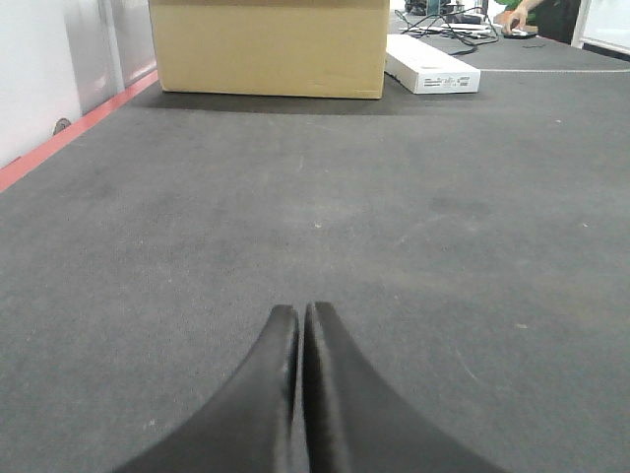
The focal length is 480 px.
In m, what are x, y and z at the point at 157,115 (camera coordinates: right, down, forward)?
(-0.261, -0.175, 0.868)

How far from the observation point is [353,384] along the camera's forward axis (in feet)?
0.265

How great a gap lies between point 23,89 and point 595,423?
82.4 cm

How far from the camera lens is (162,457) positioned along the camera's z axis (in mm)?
59

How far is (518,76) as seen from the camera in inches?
48.16

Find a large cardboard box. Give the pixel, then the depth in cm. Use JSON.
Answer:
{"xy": [270, 48], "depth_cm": 95.7}

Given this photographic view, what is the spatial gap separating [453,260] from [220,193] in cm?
27.9

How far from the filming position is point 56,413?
0.962 ft

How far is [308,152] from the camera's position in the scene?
2.342ft

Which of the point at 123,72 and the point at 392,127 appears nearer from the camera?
the point at 392,127

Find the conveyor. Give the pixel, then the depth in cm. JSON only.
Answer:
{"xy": [444, 245], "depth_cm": 47.2}

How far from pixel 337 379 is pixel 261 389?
1.3 centimetres

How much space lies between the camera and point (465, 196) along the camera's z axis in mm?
578

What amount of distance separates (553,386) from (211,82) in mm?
855

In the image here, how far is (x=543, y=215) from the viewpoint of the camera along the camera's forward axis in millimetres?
533

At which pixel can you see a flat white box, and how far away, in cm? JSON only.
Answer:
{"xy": [432, 72], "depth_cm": 102.2}

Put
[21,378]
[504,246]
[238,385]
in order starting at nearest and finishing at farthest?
[238,385]
[21,378]
[504,246]

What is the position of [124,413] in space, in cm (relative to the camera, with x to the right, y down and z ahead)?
(-10.7, 11.9, 29.4)

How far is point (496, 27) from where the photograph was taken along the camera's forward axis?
7.024ft

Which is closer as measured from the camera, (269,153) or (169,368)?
(169,368)
